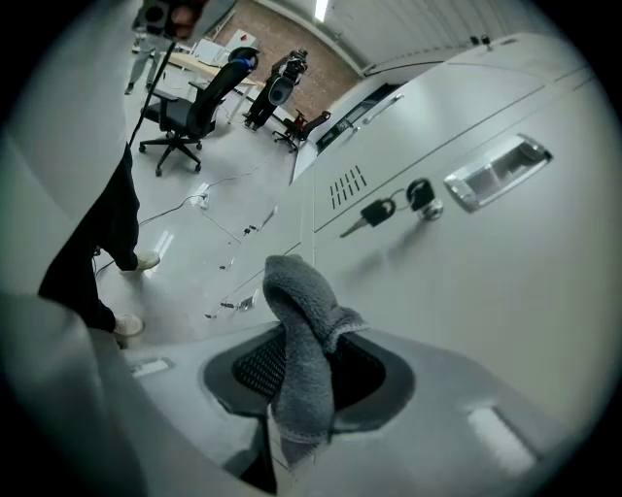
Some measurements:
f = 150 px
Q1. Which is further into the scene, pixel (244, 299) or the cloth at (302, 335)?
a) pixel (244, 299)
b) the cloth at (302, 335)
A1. a

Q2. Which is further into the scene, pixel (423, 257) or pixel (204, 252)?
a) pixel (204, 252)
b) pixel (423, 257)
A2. a

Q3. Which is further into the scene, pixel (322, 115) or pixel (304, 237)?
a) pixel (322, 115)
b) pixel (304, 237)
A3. a

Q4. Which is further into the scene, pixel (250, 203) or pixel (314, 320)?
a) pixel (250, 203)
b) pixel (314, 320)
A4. a

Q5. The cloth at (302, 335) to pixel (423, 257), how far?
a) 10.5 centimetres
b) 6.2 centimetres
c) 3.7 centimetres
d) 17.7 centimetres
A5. a

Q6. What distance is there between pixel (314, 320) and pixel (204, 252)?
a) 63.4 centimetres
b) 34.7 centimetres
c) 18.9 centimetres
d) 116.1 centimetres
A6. d

